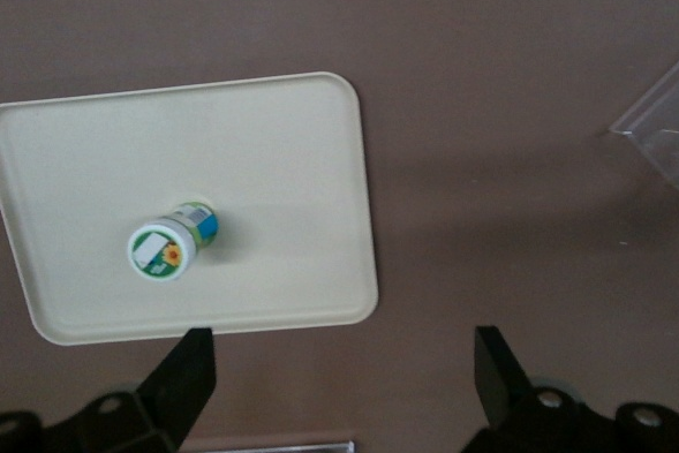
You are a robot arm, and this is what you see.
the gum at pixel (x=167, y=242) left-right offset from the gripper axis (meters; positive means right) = -0.173
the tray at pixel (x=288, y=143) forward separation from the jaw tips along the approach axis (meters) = 0.307
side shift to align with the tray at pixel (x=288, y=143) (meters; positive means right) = -0.079
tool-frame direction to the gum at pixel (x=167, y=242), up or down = down
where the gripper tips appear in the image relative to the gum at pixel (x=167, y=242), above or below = below
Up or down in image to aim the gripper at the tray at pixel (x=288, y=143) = up
